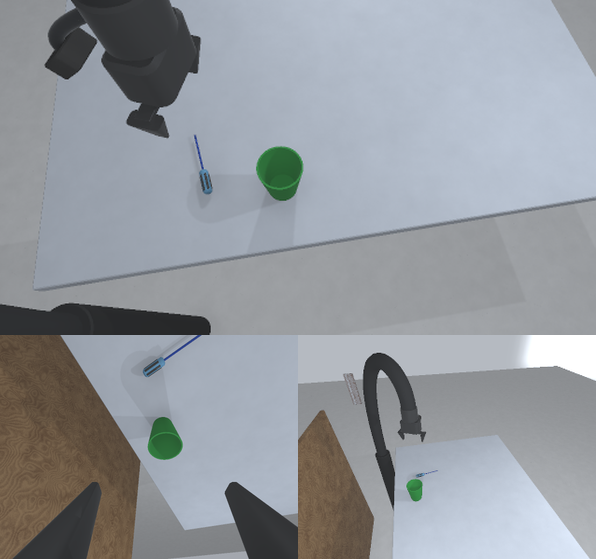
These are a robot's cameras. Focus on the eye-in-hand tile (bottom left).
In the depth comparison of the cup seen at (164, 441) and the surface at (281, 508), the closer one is the cup seen at (164, 441).
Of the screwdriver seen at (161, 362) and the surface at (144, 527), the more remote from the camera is the surface at (144, 527).
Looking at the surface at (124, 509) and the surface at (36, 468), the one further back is the surface at (124, 509).
